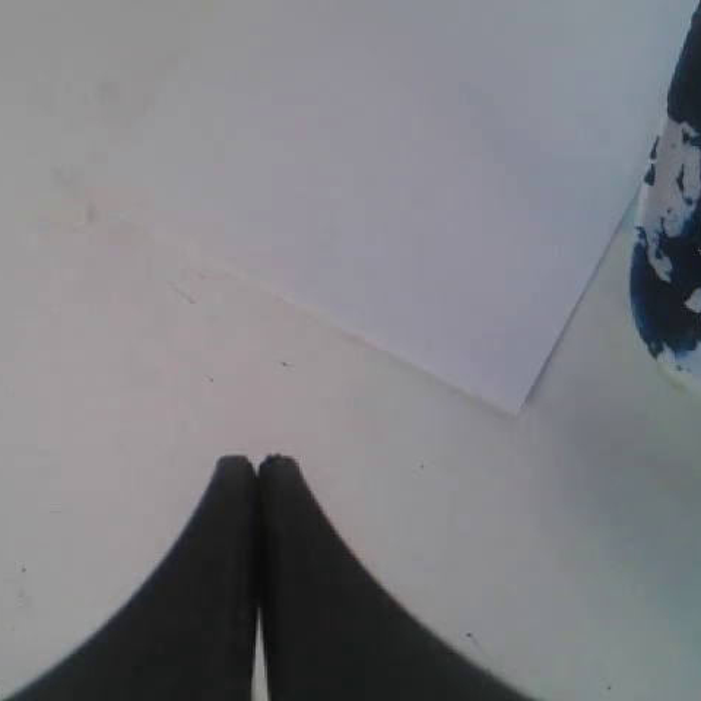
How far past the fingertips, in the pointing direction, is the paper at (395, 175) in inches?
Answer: Roughly 8.1 inches ahead of the tips.
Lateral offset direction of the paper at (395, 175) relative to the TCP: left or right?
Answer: For the paper at (395, 175), it's right.
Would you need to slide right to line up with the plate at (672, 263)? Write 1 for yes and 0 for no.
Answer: 1
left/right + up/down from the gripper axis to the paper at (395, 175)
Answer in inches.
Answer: Go 2.4 inches to the right and 0.8 inches up.
